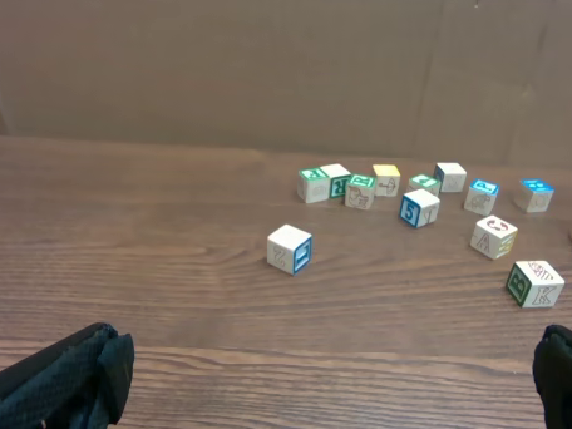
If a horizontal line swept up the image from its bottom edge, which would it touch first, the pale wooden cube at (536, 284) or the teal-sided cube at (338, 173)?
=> the pale wooden cube
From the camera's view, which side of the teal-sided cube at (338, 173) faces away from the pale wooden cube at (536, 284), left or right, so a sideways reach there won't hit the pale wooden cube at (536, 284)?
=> left
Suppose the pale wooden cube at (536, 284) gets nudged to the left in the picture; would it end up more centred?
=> yes
